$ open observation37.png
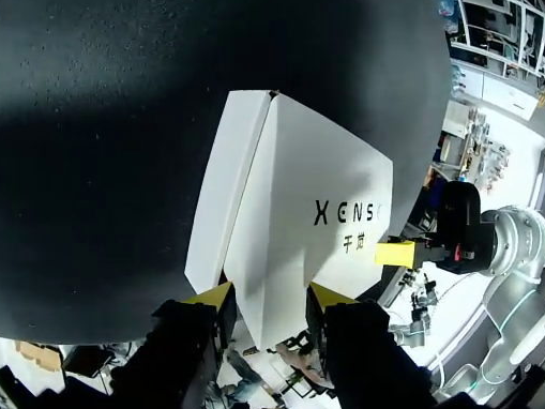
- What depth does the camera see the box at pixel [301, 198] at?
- 11.8 cm
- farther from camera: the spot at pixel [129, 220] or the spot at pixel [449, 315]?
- the spot at pixel [449, 315]
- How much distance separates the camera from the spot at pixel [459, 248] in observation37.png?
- 17.2 cm
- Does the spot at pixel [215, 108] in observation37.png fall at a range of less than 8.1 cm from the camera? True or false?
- false
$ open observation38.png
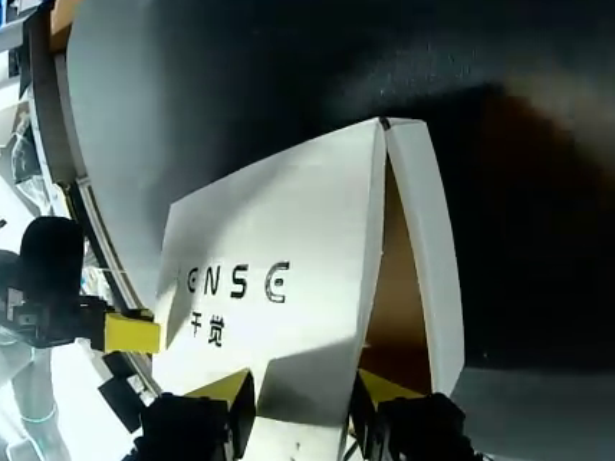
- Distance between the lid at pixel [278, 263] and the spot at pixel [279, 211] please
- 2.2 cm
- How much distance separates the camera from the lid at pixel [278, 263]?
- 12.5 cm
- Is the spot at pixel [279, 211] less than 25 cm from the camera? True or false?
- true
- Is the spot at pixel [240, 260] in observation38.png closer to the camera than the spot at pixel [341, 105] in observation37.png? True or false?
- true
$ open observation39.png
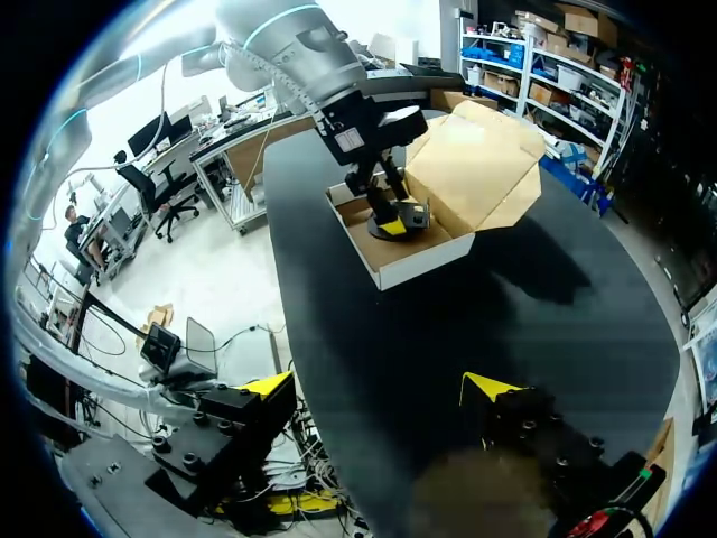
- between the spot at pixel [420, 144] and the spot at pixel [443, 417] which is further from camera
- the spot at pixel [420, 144]
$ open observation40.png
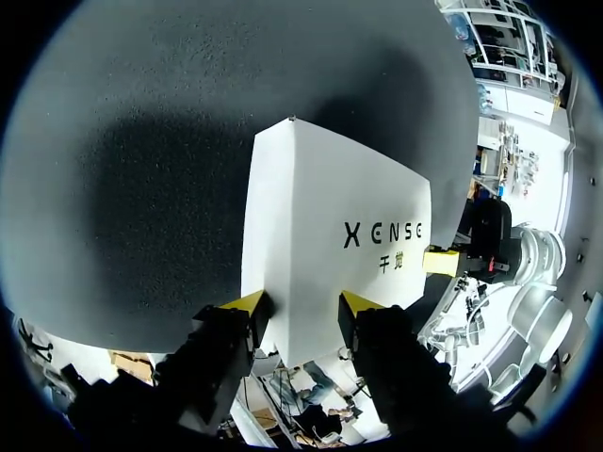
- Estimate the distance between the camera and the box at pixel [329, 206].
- 11.1 cm
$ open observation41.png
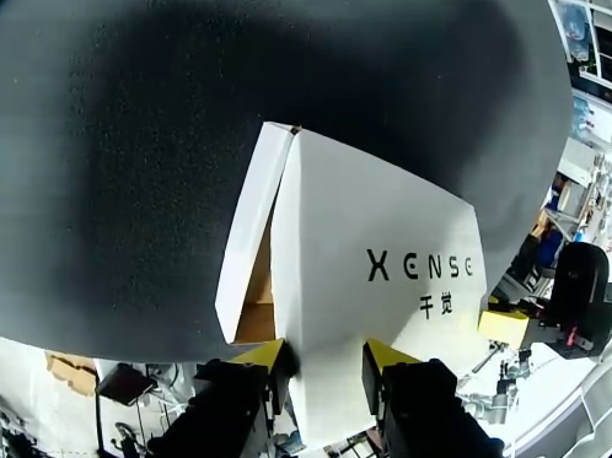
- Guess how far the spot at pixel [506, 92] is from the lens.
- 21.3 cm
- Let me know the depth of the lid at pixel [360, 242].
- 12.7 cm
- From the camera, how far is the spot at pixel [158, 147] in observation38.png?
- 29.0 cm
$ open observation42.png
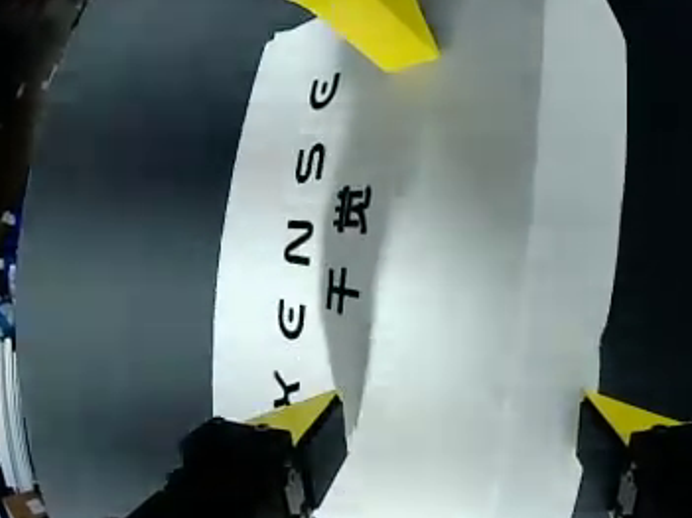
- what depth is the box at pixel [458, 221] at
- 9.3 cm
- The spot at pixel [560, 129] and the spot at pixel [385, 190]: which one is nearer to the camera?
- the spot at pixel [560, 129]
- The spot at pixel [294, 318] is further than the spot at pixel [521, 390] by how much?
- 5.6 cm
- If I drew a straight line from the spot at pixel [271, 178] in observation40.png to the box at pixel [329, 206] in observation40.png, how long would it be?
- 3.5 cm
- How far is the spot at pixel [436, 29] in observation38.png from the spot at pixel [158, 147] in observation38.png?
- 28.5 cm
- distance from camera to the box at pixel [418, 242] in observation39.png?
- 33.9 cm
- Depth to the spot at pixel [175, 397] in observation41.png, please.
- 81.0 cm
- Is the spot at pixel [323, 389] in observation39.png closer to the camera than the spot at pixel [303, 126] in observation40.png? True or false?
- false
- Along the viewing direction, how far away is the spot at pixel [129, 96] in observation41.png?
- 10.2 cm
